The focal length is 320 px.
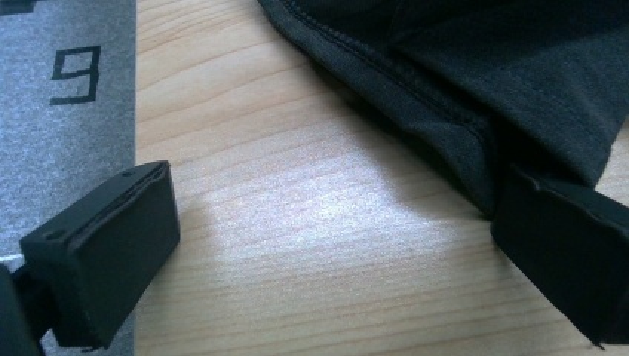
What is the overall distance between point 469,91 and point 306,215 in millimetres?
58

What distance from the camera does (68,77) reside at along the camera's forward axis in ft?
2.86

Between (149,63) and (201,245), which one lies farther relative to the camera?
(149,63)

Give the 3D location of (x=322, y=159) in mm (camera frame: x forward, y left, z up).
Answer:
(110, -3, 6)

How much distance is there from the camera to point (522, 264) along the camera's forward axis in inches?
2.92

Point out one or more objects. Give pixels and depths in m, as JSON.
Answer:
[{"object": "dark garment", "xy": [473, 82], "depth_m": 0.078}]

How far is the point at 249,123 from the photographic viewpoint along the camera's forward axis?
11.5 cm

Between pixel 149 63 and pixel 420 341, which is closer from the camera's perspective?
pixel 420 341

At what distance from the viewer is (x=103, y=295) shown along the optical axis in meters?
0.06

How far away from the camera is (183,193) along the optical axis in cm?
10.6

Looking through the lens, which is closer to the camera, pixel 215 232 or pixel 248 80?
pixel 215 232

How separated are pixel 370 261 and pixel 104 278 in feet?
0.22

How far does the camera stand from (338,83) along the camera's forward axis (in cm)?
12.1

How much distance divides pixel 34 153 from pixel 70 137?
0.09 meters

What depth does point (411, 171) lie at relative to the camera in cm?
10.8

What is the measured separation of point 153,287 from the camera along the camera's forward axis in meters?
0.10

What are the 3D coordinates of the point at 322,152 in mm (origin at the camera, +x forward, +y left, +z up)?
(111, -3, 9)

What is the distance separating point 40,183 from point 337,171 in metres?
0.94
